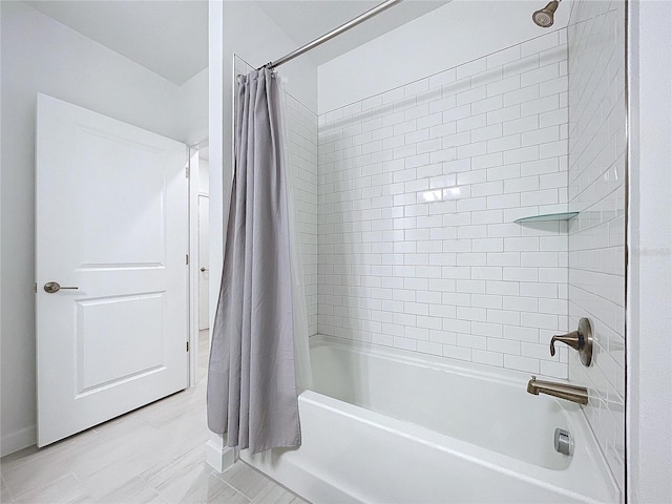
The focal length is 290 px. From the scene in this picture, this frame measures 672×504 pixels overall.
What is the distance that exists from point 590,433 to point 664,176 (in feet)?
2.77

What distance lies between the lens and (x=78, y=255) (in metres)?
1.81

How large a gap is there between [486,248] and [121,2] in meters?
2.54

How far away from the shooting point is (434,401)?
1560 millimetres

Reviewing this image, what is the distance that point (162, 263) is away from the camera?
2252 millimetres

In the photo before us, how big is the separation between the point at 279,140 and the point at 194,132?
1.41m

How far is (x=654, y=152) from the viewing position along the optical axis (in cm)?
58

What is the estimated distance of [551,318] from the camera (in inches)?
54.4

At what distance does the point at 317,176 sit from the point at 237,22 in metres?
1.00

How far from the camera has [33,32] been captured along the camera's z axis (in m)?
1.74

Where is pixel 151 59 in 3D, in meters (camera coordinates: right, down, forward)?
(-1.38, -1.45, 2.19)

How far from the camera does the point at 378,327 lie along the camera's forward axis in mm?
1906

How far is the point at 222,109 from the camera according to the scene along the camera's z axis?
1.49 meters

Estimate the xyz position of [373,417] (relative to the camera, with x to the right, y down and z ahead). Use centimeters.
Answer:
(14, 62, 109)

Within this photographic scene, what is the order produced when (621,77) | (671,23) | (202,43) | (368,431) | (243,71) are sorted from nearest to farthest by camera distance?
(671,23)
(621,77)
(368,431)
(243,71)
(202,43)

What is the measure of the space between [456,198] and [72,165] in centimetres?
230

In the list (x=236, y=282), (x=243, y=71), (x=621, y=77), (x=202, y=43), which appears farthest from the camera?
(x=202, y=43)

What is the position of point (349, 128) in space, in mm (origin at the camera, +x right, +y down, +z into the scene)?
(92, -866, 2043)

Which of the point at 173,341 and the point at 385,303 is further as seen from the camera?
the point at 173,341

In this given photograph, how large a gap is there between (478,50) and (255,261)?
5.32 feet

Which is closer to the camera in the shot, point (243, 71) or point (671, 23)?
point (671, 23)

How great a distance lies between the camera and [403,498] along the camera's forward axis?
39.3 inches
